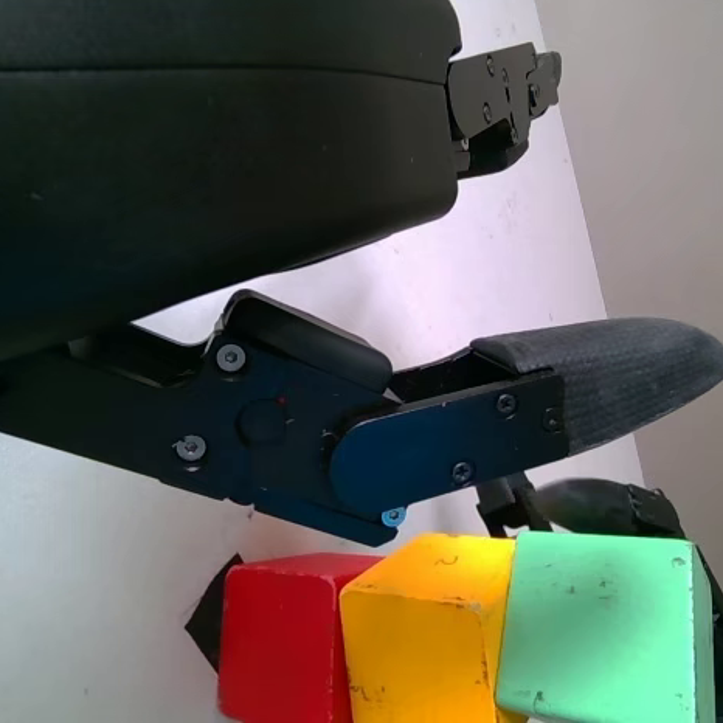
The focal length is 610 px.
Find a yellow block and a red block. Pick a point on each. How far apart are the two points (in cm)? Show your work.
Yellow block: pixel (422, 615), depth ≈ 16.7 cm
Red block: pixel (284, 675), depth ≈ 18.0 cm
Gap across the image ≈ 4.8 cm
Depth gap = 18.0 - 16.7 = 1.3 cm
Straight-line distance = √(gap across the image² + depth gap²) = √(4.8² + 1.3²) = 5.0 cm
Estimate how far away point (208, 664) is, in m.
0.188
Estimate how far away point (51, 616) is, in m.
0.151
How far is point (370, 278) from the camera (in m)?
0.292
